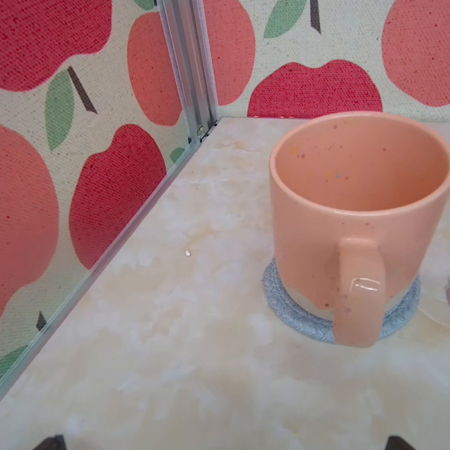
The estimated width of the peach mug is 8.2 cm.
